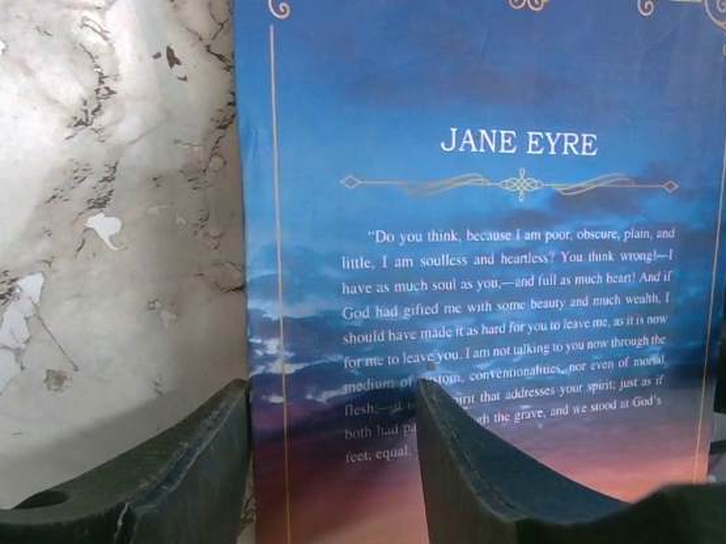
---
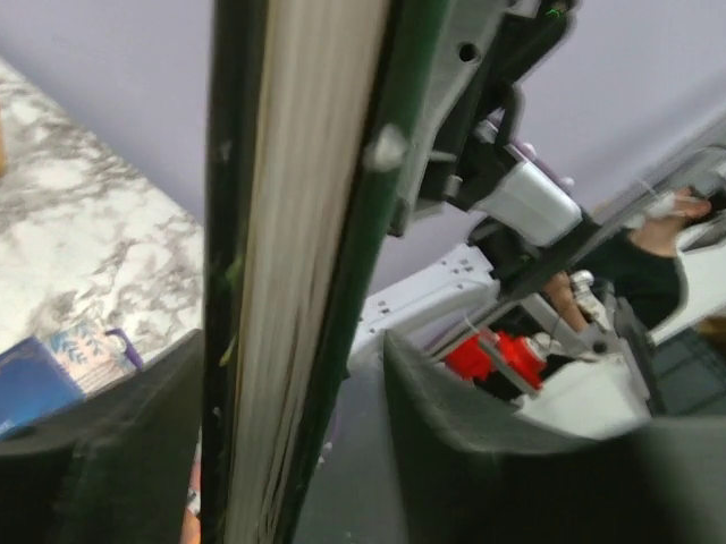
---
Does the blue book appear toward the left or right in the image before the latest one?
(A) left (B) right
(B)
